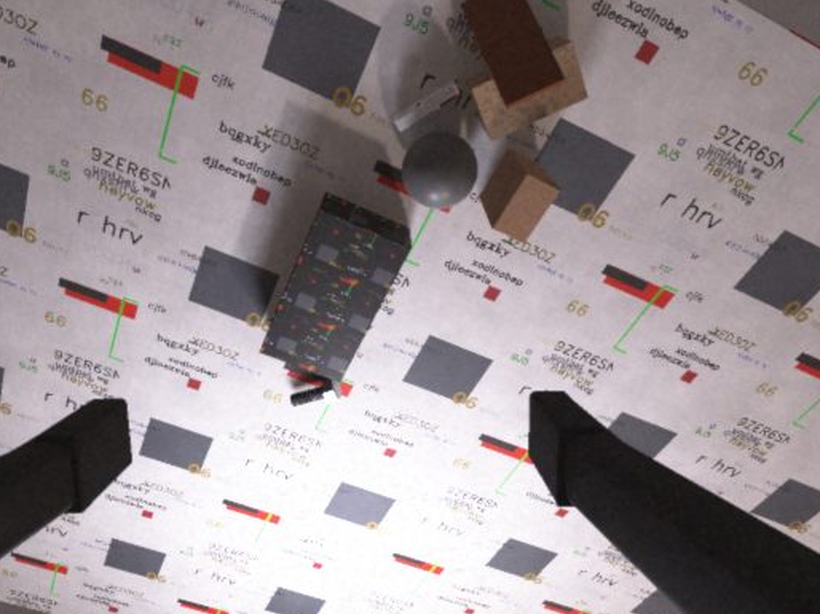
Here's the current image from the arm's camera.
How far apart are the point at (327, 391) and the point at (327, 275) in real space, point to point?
0.164 m
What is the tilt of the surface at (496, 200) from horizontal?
90 degrees
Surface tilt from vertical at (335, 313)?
90 degrees
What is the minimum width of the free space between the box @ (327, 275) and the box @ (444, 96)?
0.085 m
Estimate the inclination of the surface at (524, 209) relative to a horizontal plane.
0 degrees
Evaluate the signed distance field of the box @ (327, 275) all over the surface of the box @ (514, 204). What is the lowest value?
0.073 m
